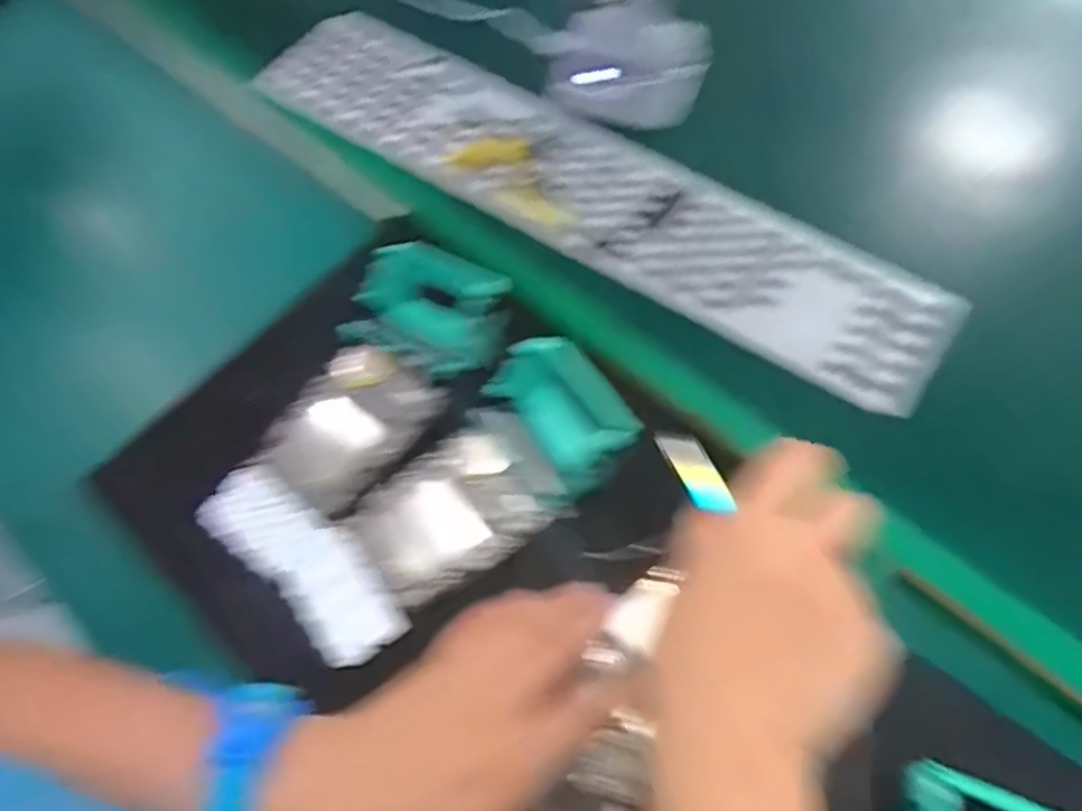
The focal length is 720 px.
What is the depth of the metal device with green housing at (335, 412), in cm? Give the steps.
Edges: (467, 261), (252, 570)
True span: about 21.1 cm
Span in pixels = sqrt((467 - 252)^2 + (570 - 261)^2) = 376 px
Depth = focal length * true span / span in pixels = 720 * 21.1 / 376 = 40.4 cm
